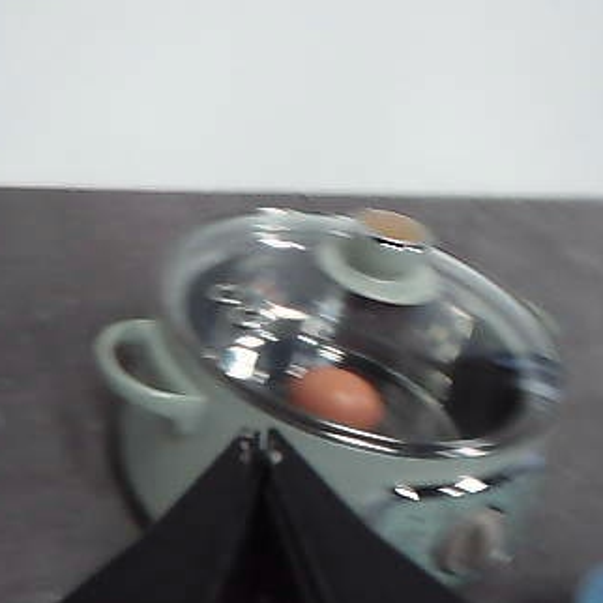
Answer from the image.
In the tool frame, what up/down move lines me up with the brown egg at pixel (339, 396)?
down: 6.7 inches
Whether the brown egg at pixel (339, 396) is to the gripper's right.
yes
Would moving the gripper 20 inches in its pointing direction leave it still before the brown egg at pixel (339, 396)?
no
